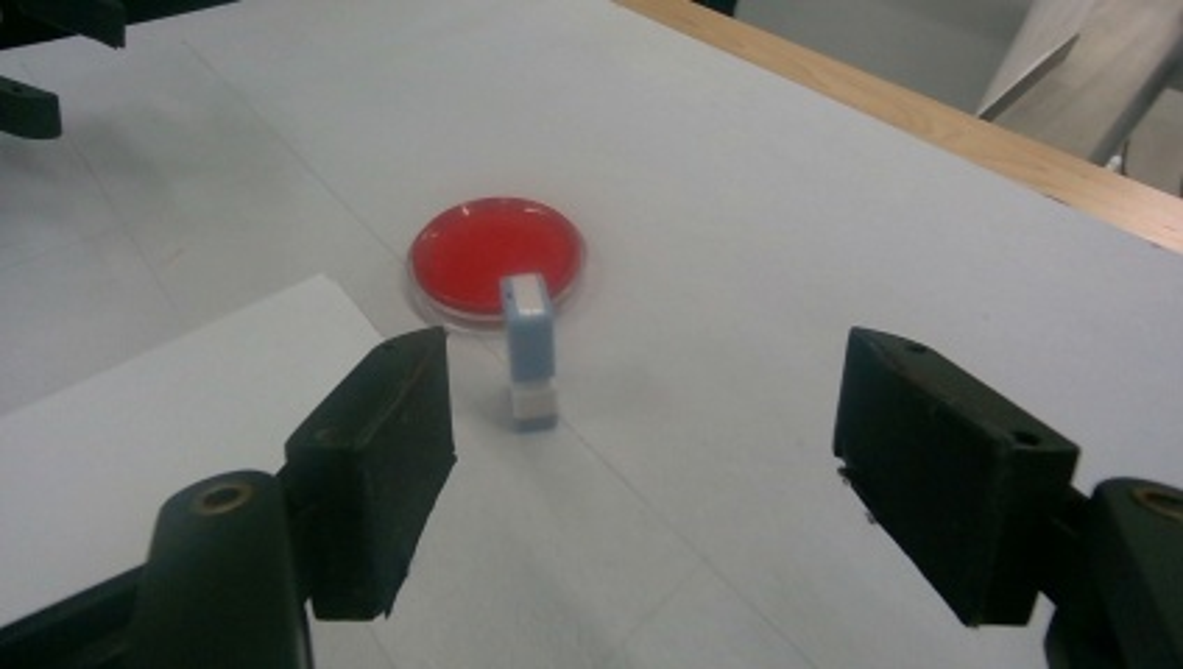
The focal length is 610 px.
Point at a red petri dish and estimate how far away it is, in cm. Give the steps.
Pixel: (498, 238)
Edges: (411, 259), (581, 259)
Size in pixels = 581 - 411 = 170 px
Real size ~ 7.5 cm
Depth = focal length * real size / size in pixels = 610 * 7.5 / 170 = 26.9 cm
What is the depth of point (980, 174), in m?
0.347
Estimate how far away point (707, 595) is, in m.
0.190
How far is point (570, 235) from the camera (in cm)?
27.9
